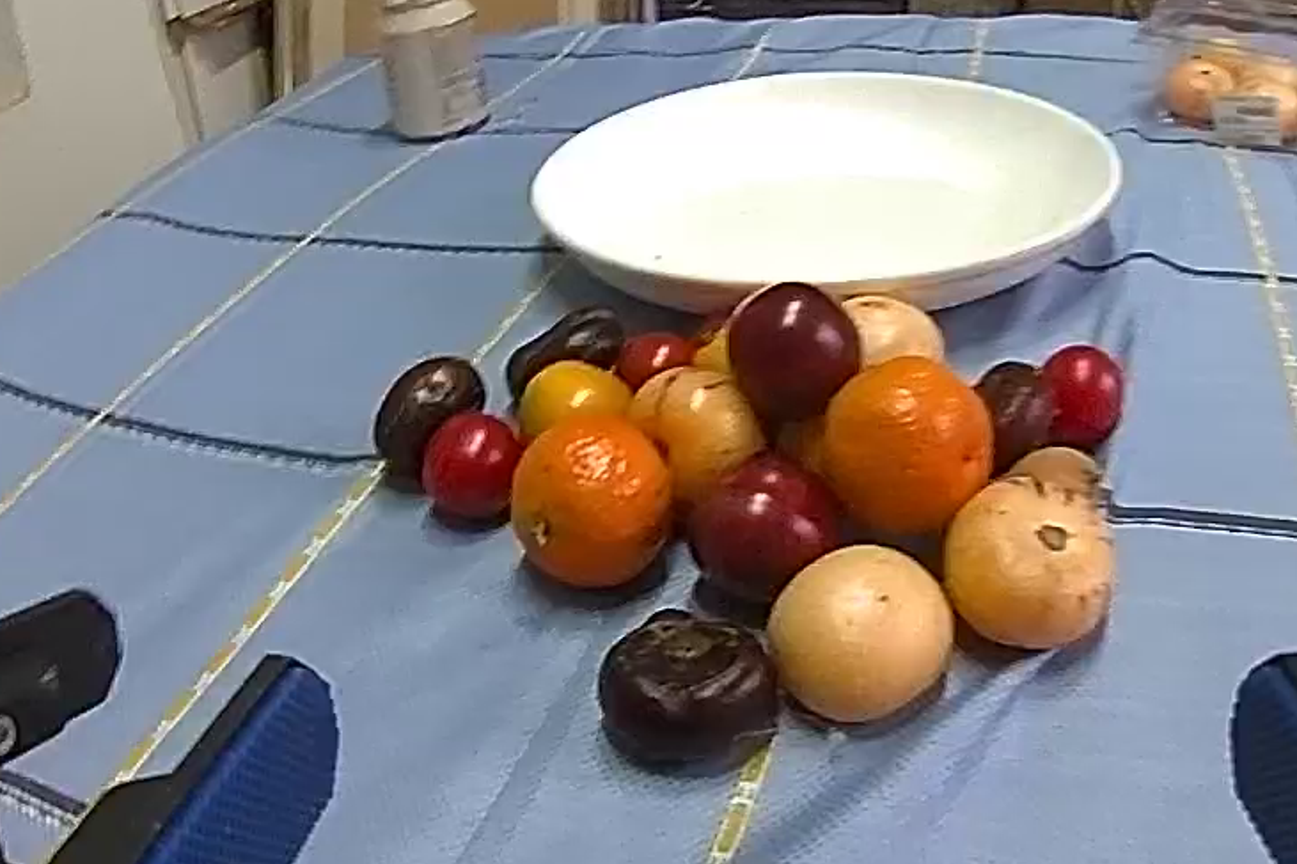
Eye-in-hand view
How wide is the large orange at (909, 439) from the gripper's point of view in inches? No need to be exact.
2

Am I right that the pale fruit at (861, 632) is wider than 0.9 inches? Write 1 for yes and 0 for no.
1

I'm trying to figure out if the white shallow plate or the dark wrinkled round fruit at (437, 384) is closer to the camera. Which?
dark wrinkled round fruit

